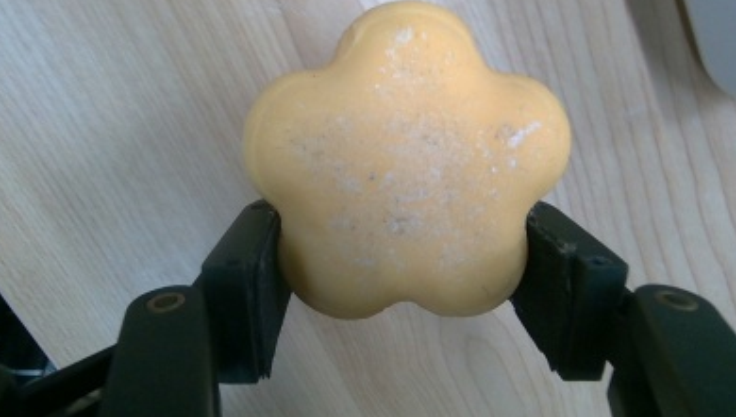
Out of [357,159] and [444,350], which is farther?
[444,350]

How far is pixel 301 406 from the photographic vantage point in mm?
140

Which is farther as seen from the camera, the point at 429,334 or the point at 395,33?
the point at 429,334

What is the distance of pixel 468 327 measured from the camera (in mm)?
140

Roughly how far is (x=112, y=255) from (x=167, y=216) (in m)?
0.022

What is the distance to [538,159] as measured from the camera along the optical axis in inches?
2.66

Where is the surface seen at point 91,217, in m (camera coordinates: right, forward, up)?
(-0.085, 0.127, -0.003)

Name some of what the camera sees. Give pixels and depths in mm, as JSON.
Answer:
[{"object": "flower-shaped yellow soap", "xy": [406, 163], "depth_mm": 67}]

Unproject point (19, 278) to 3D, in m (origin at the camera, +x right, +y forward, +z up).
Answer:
(-0.109, 0.129, -0.022)

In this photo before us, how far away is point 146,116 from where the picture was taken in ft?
0.401

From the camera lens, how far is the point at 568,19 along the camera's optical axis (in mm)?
124

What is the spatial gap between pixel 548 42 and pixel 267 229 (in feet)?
0.343

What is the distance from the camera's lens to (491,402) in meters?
0.145

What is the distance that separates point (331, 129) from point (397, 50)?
0.052 ft

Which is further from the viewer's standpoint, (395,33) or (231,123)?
(231,123)

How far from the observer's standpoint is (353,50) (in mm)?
66

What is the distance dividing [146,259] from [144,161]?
3.1 centimetres

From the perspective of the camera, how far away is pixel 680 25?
0.416ft
